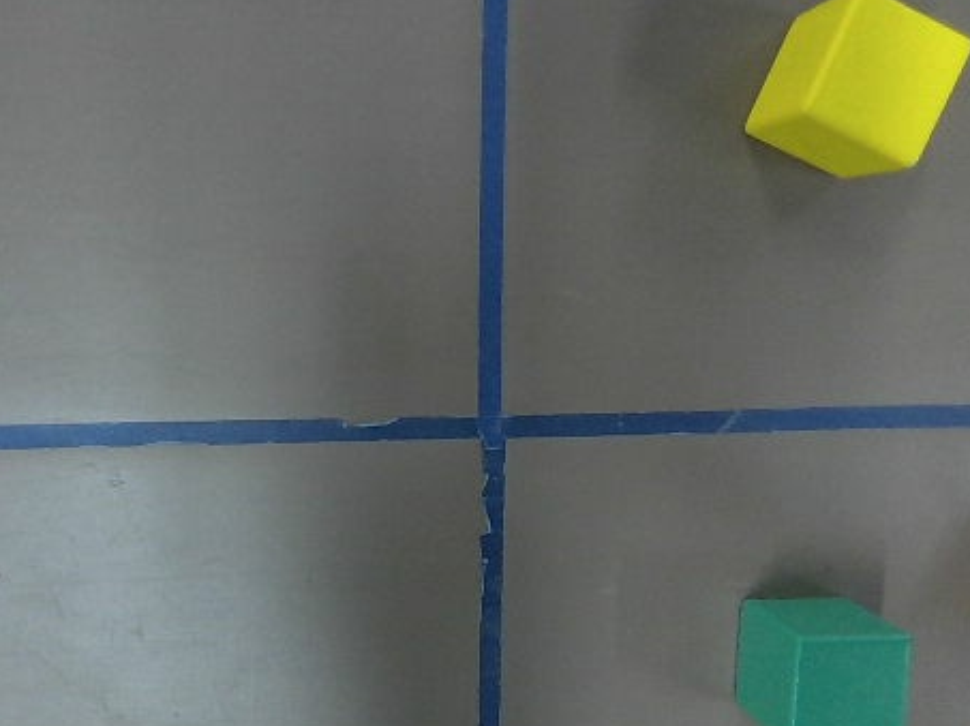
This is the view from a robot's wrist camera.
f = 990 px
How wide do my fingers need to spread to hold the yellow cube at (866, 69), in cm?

6.5

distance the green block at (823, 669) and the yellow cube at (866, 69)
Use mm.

229

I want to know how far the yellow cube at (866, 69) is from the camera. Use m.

0.358

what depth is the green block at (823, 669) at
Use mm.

397

